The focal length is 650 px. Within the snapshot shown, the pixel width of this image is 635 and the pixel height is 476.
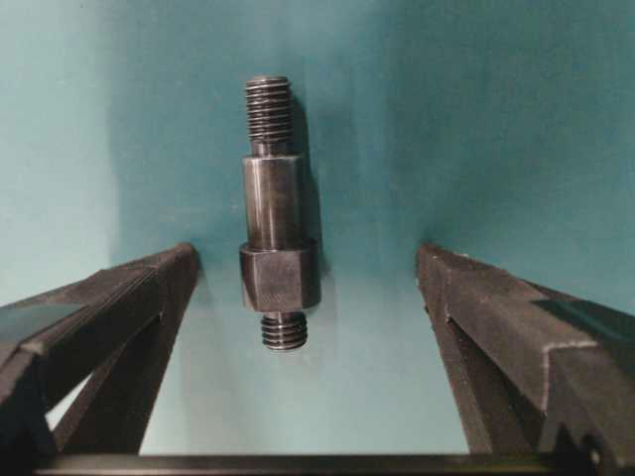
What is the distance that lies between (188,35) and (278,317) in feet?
0.22

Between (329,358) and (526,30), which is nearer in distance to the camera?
(526,30)

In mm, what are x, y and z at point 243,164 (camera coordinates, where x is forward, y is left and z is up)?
(142, 15, 18)

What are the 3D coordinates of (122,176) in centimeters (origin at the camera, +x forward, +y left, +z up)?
(15.3, 4.5, 1.7)

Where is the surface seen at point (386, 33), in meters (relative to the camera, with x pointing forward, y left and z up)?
(0.144, -0.016, 0.048)

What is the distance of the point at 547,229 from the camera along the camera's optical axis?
15.8 centimetres

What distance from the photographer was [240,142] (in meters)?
0.15

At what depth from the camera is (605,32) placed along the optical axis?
14.4 centimetres

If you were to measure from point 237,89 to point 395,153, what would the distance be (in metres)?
0.04

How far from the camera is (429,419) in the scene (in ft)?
0.56

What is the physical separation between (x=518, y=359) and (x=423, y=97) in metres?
0.07

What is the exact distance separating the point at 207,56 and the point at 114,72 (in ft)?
0.07

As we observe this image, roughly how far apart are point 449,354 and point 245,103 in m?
0.07

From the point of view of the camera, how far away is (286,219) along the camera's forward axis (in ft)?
0.47

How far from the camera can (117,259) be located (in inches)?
6.27

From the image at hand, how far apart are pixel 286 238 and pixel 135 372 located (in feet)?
0.14

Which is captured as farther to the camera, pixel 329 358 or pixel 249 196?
pixel 329 358

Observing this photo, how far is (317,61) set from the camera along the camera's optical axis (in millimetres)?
146

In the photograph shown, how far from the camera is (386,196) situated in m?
0.15

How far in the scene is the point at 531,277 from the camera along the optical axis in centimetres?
16.1
